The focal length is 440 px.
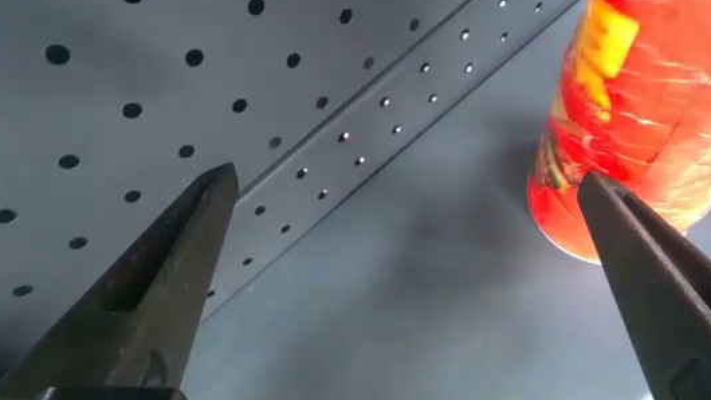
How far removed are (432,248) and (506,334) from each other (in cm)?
4.9

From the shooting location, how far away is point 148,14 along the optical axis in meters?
0.119

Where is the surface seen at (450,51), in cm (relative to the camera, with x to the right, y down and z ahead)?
(4.3, -6.7, 19.9)

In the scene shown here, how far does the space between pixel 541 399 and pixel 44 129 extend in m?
0.191

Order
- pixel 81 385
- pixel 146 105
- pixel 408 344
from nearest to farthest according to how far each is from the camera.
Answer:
pixel 81 385, pixel 146 105, pixel 408 344

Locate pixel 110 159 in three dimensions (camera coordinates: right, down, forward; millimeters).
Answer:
(-76, -13, 140)

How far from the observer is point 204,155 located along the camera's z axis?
6.28 inches

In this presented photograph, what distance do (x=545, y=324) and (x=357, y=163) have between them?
0.364 ft

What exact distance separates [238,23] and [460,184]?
0.414 feet

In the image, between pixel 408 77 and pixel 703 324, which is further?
pixel 408 77

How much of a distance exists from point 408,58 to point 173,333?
5.61 inches

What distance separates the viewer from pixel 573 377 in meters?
0.166

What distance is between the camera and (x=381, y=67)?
182 millimetres

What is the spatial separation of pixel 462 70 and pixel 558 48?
62mm

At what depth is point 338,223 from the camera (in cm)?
22.3

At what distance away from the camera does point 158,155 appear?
149 millimetres

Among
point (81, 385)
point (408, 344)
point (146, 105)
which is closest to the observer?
point (81, 385)

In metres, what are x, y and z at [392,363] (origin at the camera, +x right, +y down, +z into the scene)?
(0.016, 0.071, 0.189)

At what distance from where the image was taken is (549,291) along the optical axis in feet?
0.599

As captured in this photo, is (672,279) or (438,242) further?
(438,242)

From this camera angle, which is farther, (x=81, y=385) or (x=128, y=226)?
(x=128, y=226)

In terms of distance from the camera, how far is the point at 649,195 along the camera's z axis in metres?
0.121

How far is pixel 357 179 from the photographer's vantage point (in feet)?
0.727
